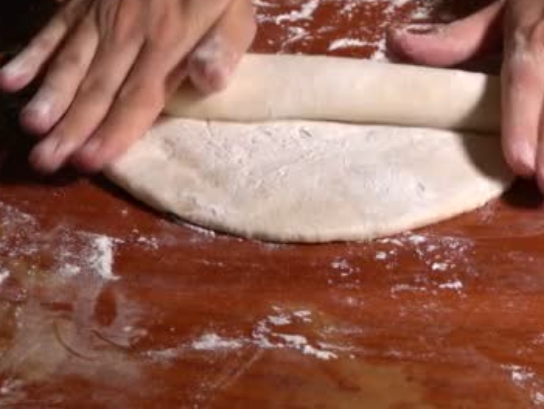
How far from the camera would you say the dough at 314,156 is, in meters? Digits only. 0.976
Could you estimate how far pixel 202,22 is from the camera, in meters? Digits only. 1.001
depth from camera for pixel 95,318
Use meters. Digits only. 0.890
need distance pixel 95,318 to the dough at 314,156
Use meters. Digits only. 0.171
